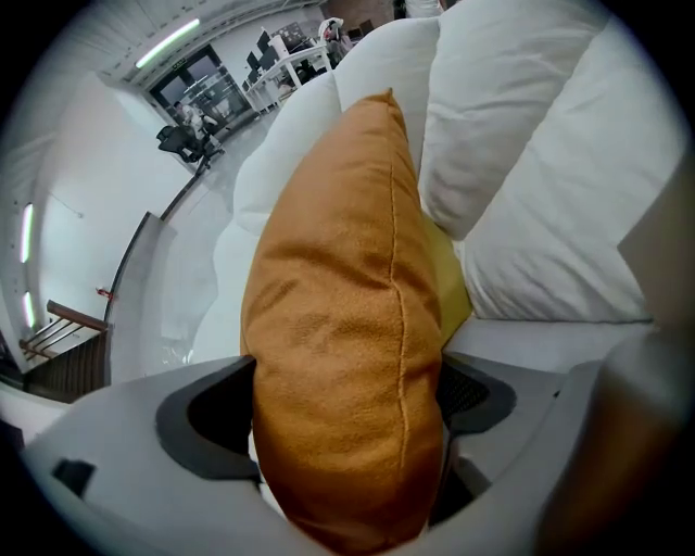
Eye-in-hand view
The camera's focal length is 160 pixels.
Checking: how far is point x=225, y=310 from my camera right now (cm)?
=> Approximately 28.7 cm.
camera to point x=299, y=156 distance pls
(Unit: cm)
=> Approximately 27.5 cm.
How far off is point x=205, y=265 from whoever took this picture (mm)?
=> Approximately 746 mm.
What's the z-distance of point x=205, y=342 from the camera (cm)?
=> Approximately 26.1 cm.
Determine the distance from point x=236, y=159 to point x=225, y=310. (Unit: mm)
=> Approximately 2135 mm.
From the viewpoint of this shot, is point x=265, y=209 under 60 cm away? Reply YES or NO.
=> YES.
